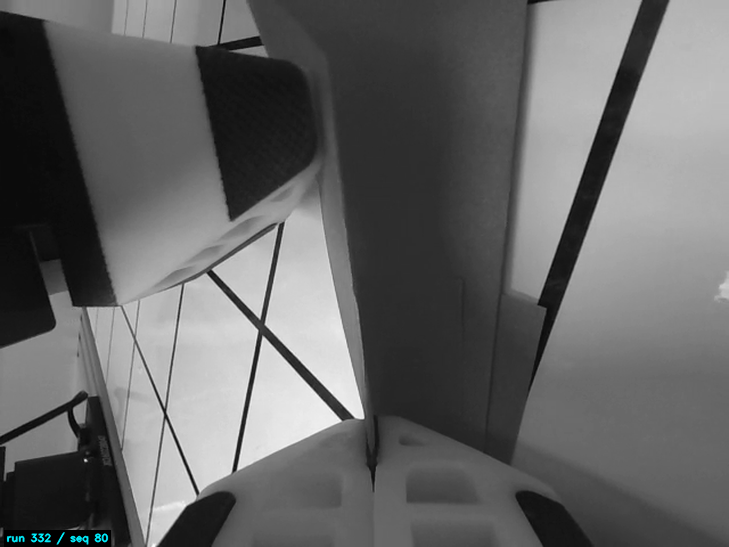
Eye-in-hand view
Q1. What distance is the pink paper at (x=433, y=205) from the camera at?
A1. 3.6 inches

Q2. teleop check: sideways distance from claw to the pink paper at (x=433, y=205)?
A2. right 0.5 inches

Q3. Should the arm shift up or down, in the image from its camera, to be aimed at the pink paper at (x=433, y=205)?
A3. up

